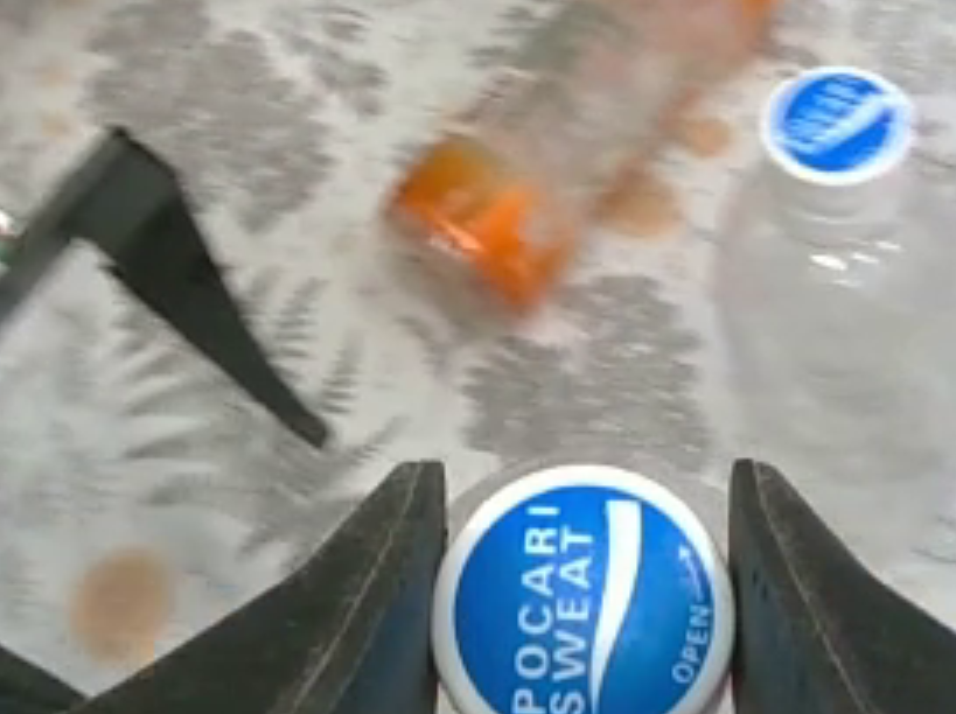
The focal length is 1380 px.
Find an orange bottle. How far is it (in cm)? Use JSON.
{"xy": [499, 201], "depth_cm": 46.6}
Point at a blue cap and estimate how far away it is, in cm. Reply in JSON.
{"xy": [583, 610], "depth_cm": 12.5}
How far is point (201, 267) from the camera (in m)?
0.32
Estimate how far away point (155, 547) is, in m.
0.50
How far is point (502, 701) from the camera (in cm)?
12.4
